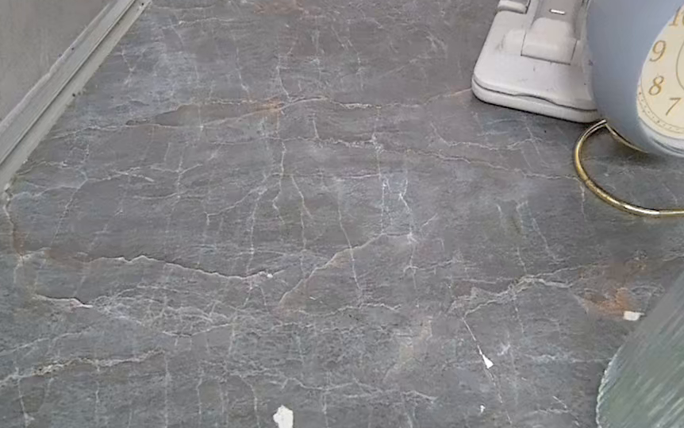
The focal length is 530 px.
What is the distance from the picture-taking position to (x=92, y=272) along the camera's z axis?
0.716 ft

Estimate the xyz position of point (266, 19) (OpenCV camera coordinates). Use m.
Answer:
(-0.043, -0.106, 0.338)

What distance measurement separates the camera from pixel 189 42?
0.327 meters

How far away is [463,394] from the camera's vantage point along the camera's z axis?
0.562ft

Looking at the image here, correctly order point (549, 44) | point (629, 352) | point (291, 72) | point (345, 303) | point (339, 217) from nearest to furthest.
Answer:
point (629, 352)
point (345, 303)
point (339, 217)
point (549, 44)
point (291, 72)

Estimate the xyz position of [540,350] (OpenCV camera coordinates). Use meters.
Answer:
(0.071, 0.046, 0.180)

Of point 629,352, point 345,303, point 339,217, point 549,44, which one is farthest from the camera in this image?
point 549,44

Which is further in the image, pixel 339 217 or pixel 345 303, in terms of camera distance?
pixel 339 217

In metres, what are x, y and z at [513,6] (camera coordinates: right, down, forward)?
(0.097, -0.106, 0.302)

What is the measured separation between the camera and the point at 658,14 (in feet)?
0.589

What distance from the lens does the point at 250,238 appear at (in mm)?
225

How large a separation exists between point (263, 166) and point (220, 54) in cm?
9.4

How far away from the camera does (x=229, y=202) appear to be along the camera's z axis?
9.42 inches

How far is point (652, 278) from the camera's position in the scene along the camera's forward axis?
196 millimetres

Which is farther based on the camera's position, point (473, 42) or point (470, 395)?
point (473, 42)

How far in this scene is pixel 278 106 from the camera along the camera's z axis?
0.925 ft

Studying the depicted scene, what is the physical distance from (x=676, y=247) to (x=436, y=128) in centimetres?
11.9

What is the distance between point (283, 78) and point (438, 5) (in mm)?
113

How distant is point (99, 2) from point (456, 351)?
0.394 metres

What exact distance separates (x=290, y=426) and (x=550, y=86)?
0.190 metres

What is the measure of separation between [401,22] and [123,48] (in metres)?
0.159

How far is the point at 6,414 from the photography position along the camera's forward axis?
180mm

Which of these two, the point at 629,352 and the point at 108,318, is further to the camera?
the point at 108,318
